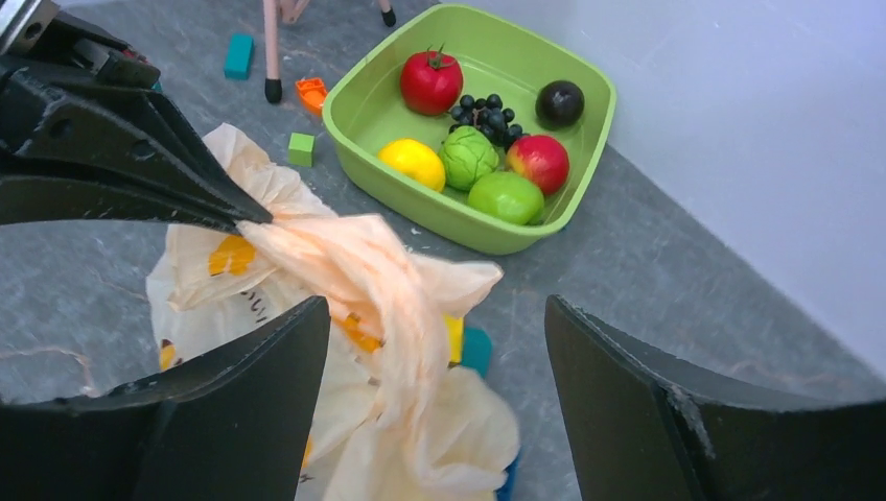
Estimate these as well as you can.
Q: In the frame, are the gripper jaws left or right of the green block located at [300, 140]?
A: right
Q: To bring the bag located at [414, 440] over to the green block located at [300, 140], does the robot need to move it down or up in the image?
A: up
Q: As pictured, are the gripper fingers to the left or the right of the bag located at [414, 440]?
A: right
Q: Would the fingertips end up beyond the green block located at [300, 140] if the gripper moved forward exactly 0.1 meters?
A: no
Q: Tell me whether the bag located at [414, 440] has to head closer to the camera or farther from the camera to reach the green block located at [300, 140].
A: farther
